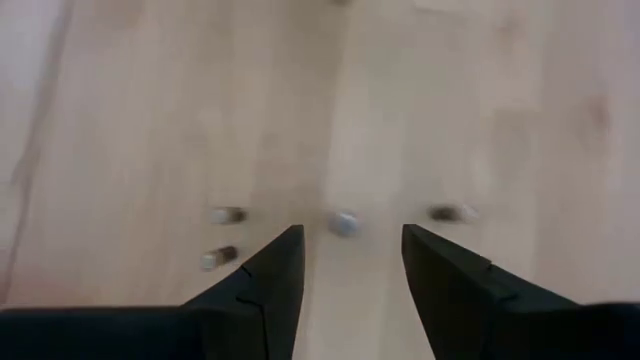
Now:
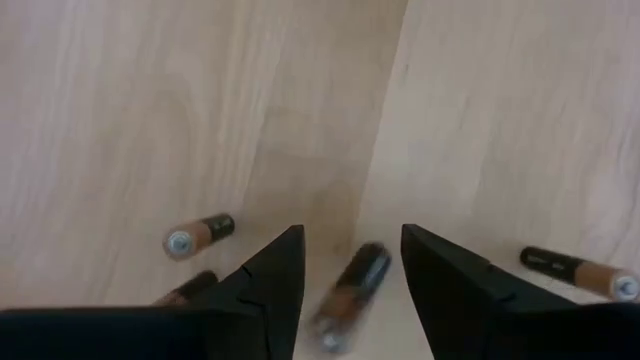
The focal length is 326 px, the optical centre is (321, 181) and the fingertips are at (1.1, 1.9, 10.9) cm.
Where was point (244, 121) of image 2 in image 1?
[245, 143]
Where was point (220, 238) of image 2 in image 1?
[238, 221]
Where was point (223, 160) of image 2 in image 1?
[234, 170]
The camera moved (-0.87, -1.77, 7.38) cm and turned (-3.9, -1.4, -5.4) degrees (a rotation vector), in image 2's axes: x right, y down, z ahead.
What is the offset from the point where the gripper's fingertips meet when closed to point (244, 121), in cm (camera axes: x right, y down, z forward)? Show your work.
In image 1: (245, 143)
Lens distortion: small
Corrected for the turn = (245, 143) rotated by (3.9, 1.4, 5.4) degrees = (258, 114)
Disparity in x = 258 - 244 = 14 px
Pixels from centre = 258 - 321 = -63 px
Depth = (focal length × move right - pixels from centre × move ahead) / disparity = (326 × (-0.87) - (-63) × 7.38) / 14 = (-283.62 - (-464.94)) / 14 = 181.32 / 14 = 13.0 cm
Right of the camera = (x - centre x) × depth / focal length = (244 - 321) × 13.0 / 326 = -3.1 cm
Down from the camera = (y - centre y) × depth / focal length = (121 - 181) × 13.0 / 326 = -2.4 cm
Offset = (right, down, depth) - fingertips = (-3.1, -2.4, 13.0) - (1.1, 1.9, 10.9) = (-4.2, -4.3, 2.1) cm
Between the fingers? no
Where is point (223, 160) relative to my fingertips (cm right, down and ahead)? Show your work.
In image 1: (234, 170)
Lens distortion: small
Corrected for the turn = (234, 170) rotated by (3.9, 1.4, 5.4) degrees = (244, 140)
Disparity in x = 244 - 223 = 21 px
Pixels from centre = 244 - 321 = -77 px
Depth = (focal length × move right - pixels from centre × move ahead) / disparity = (326 × (-0.87) - (-77) × 7.38) / 21 = (-283.62 - (-568.26)) / 21 = 284.64 / 21 = 13.6 cm
Right of the camera = (x - centre x) × depth / focal length = (223 - 321) × 13.6 / 326 = -4.1 cm
Down from the camera = (y - centre y) × depth / focal length = (160 - 181) × 13.6 / 326 = -0.9 cm
Offset = (right, down, depth) - fingertips = (-4.1, -0.9, 13.6) - (1.1, 1.9, 10.9) = (-5.2, -2.8, 2.7) cm
Between the fingers? no
